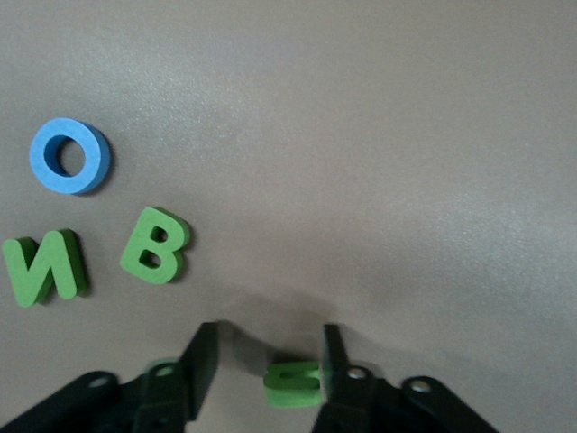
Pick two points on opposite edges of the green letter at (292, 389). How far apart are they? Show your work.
Actual size ≈ 1.9 cm
Endpoints: (290, 361), (294, 407)
Size in pixels = sqrt((294 - 290)^2 + (407 - 361)^2) = 46 px
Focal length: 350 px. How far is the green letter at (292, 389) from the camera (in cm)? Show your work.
Depth = focal length * actual size / size in pixels = 350 * 1.9 / 46 = 14.5 cm
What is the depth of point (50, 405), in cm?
9.7
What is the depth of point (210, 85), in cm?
15.2
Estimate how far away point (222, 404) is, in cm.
16.6
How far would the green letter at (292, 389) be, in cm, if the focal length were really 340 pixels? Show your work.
Depth = focal length * actual size / size in pixels = 340 * 1.9 / 46 = 14.0 cm
